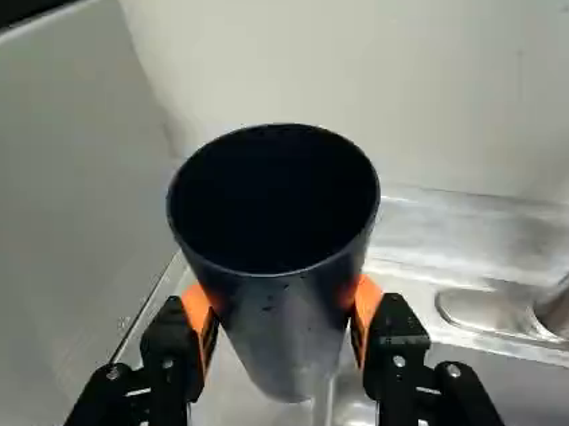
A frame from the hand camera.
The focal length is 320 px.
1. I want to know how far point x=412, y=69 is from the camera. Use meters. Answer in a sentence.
Looking through the camera, point x=412, y=69 is about 0.333 m away.
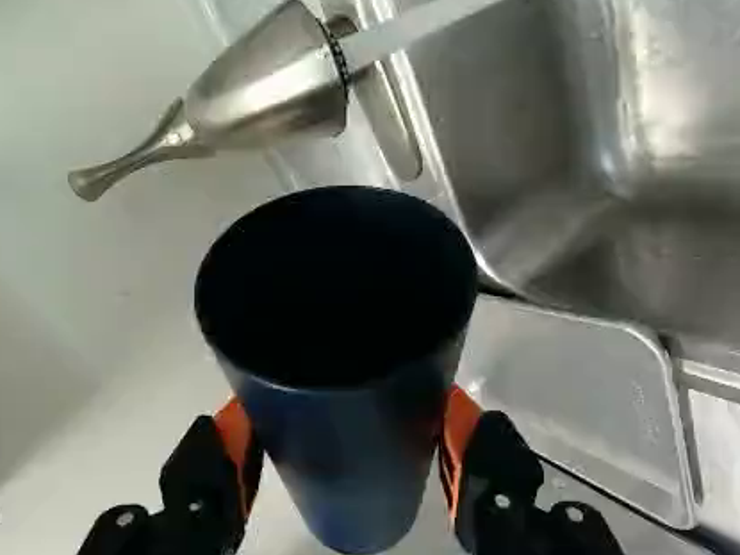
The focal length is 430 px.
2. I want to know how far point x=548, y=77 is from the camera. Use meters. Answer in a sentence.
Looking through the camera, point x=548, y=77 is about 0.446 m away.
